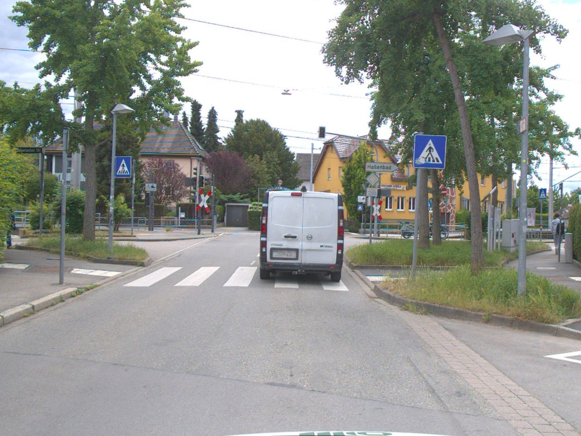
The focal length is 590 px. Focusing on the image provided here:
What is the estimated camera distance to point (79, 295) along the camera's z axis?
1062 centimetres

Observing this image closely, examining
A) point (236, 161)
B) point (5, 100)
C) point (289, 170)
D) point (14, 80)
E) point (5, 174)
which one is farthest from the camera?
point (289, 170)

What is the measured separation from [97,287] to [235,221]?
51028mm

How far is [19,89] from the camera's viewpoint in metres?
18.3

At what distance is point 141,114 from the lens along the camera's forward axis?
20.2m

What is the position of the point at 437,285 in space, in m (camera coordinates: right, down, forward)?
(2.51, 1.10, 9.95)

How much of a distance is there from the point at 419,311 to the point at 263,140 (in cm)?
6716

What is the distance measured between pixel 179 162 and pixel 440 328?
61.1 m

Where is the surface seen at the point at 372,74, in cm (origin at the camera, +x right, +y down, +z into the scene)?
(154, -258, 1100)

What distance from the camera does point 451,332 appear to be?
780 centimetres

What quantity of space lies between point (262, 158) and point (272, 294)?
6318 cm

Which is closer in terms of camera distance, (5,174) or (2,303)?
(2,303)

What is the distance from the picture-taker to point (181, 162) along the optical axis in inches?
2633

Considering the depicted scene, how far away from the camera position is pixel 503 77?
18471 mm

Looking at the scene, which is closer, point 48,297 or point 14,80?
point 48,297

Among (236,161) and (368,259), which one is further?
(236,161)

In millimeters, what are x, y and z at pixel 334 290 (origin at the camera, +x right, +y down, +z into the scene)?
(879, 1385, 11670)

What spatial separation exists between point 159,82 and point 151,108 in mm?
1171

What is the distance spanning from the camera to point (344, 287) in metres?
12.2

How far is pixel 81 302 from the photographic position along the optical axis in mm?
9892

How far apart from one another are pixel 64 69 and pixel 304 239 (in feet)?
36.1

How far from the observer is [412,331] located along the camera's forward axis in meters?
7.66

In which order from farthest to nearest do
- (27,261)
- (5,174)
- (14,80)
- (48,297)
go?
1. (14,80)
2. (27,261)
3. (5,174)
4. (48,297)
